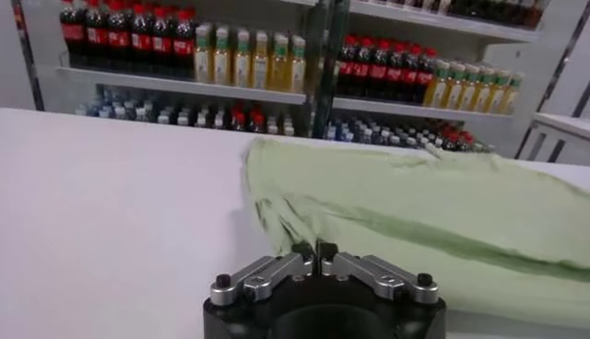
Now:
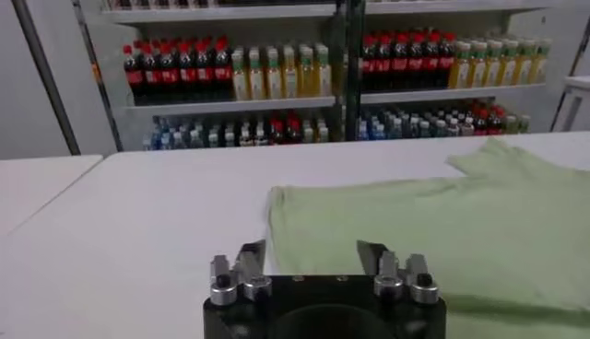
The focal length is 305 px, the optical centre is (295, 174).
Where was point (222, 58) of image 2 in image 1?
[184, 30]
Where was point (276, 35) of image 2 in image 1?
[250, 19]
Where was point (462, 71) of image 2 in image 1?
[438, 90]
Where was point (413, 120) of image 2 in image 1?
[384, 133]
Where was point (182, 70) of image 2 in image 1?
[135, 35]
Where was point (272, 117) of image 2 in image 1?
[234, 108]
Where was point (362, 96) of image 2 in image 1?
[335, 99]
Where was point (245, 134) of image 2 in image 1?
[201, 121]
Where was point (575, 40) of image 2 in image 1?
[545, 78]
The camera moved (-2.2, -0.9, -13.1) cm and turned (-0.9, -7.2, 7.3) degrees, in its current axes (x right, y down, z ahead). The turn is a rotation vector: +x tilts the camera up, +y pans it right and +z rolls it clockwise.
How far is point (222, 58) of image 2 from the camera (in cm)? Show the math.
In image 1: (184, 30)
Lens distortion: small
Corrected for the turn = (184, 30) rotated by (0.9, 7.2, -7.3) degrees = (208, 42)
Shift in y = 42 - 58 = -16 px
Pixels from centre = 42 - 174 = -132 px
Depth = (focal length * move down - pixels from centre * move ahead) / shift = (305 * (-0.9) - (-132) * (-13.1)) / (-16) = (-274.5 - 1729.2) / (-16) = -2003.7 / (-16) = 125.2 cm
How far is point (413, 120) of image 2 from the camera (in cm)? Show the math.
In image 1: (384, 133)
Lens distortion: small
Corrected for the turn = (384, 133) rotated by (0.9, 7.2, -7.3) degrees = (421, 112)
Shift in x = 421 - 413 = 8 px, too small to triangulate
Depth by eye ≈ 141.5 cm
